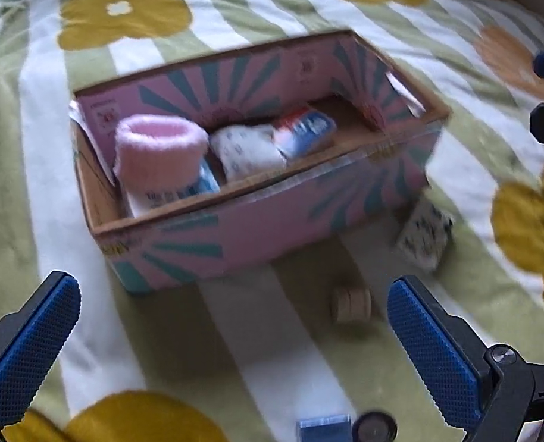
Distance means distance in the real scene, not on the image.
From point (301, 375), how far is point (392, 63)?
0.310 meters

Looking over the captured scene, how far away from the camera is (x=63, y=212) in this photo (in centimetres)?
32.3

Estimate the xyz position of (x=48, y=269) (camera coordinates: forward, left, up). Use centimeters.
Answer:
(29.3, 20.4, -5.2)

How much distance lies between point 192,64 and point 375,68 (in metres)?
0.196

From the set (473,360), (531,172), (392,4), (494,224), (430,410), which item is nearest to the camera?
(473,360)

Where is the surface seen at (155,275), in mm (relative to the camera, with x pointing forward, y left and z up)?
(277, 90, -44)

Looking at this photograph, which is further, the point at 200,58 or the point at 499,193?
the point at 499,193

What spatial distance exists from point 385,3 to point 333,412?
2.377ft

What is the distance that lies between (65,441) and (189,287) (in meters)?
0.174

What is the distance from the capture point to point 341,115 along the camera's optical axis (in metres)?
0.427

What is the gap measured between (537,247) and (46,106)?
0.606m

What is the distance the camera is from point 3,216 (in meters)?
0.302

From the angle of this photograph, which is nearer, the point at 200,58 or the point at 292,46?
the point at 200,58

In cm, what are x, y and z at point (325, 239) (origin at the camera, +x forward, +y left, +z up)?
(34.9, -5.2, -1.8)

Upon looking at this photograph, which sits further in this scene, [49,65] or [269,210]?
[49,65]

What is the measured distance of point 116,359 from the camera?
26.9 cm

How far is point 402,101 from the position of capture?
34.6 cm

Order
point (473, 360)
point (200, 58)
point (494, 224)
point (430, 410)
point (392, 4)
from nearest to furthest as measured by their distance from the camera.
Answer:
point (473, 360) < point (430, 410) < point (200, 58) < point (494, 224) < point (392, 4)

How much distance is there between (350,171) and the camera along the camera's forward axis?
0.914 feet

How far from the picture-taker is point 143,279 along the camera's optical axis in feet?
0.907

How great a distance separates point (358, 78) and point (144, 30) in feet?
1.185

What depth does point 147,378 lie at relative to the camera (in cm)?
26.5

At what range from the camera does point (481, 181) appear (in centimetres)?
38.0
